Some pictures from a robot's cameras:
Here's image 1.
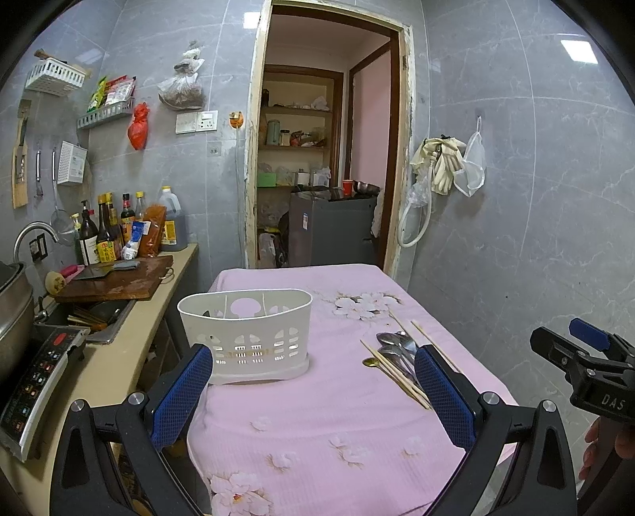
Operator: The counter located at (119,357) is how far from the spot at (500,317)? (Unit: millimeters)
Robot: 1119
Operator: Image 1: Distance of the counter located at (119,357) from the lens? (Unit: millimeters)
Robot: 320
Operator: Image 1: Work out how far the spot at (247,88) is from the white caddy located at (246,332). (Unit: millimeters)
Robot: 941
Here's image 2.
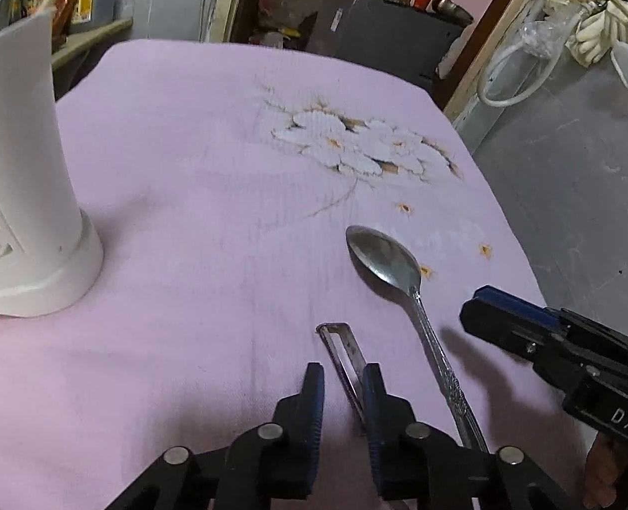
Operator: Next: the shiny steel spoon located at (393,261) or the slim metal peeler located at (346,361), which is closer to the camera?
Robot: slim metal peeler
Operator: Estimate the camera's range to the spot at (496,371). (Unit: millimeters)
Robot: 148
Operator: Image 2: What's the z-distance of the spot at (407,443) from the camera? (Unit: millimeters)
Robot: 66
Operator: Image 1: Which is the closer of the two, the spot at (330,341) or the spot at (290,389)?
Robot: spot at (290,389)
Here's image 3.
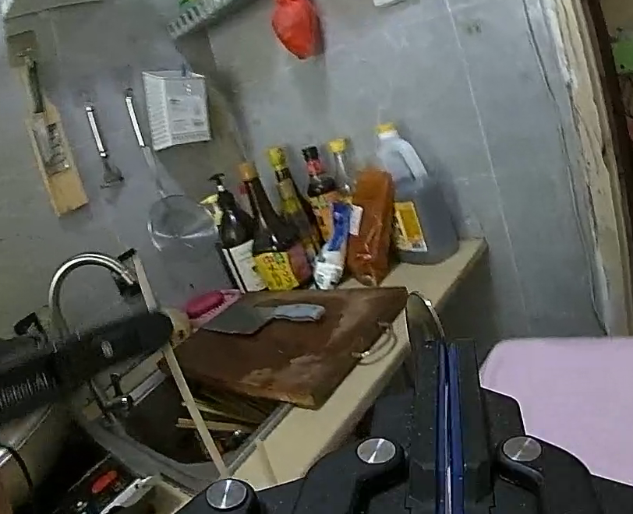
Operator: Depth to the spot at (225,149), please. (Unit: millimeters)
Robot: 1056
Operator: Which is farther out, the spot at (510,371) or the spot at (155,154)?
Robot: spot at (155,154)
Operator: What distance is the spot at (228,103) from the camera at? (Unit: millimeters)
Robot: 1064
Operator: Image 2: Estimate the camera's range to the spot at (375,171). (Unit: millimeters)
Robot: 243
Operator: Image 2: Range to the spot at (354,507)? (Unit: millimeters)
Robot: 91
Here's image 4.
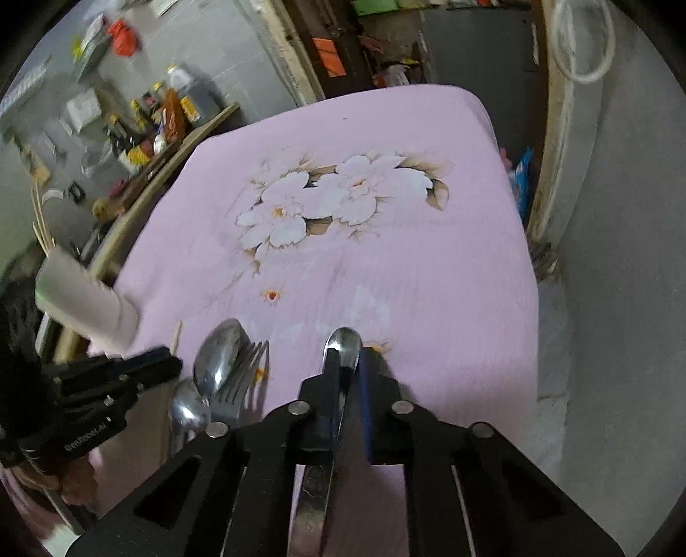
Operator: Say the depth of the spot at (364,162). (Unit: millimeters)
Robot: 214
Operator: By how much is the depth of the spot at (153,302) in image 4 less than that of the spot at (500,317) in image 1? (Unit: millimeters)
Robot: 491
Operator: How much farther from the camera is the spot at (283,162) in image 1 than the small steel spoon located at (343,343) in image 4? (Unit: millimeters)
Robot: 2002
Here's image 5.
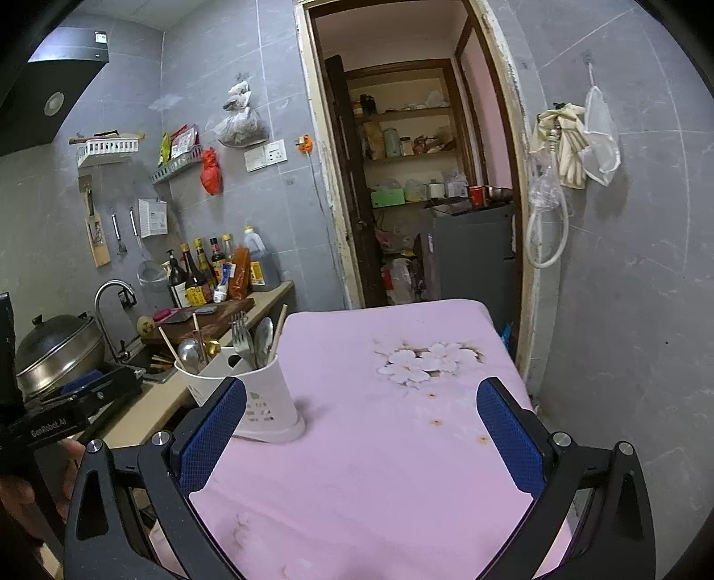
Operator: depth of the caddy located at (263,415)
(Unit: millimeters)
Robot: 331
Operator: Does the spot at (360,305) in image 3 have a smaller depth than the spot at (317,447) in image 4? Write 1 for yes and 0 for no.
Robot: 0
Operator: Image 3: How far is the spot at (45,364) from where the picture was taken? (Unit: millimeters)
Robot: 136
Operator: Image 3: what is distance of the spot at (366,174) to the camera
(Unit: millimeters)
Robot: 858
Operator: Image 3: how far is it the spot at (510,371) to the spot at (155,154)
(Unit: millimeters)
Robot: 789
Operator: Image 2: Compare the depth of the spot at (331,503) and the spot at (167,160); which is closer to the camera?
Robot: spot at (331,503)
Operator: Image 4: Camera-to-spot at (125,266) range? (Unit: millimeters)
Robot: 297
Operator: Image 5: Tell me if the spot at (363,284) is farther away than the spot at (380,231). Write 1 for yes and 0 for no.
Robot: 0
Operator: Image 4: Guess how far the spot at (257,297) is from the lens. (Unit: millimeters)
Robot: 167
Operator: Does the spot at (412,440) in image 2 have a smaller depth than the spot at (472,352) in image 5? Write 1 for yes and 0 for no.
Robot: 1
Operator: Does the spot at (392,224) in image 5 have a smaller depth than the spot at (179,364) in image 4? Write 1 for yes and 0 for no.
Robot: 0
